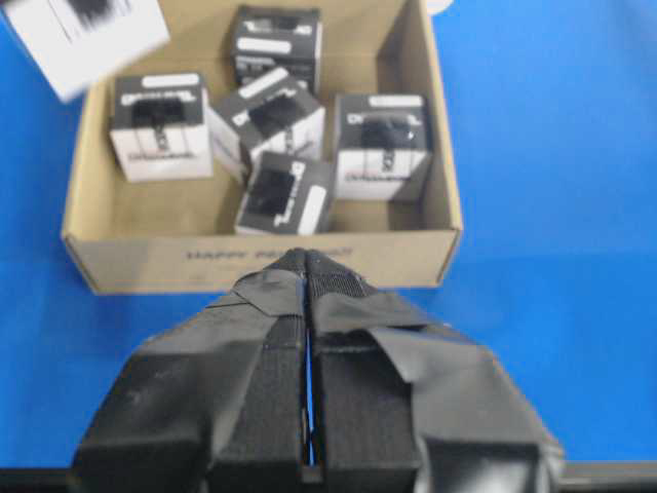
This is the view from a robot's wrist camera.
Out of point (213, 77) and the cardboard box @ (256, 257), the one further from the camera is point (213, 77).
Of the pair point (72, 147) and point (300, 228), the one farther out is point (72, 147).
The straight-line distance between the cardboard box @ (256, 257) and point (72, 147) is 0.170 meters.
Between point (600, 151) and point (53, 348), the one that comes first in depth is point (53, 348).
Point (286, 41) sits 0.429 meters from the camera.
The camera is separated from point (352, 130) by 0.393 meters.
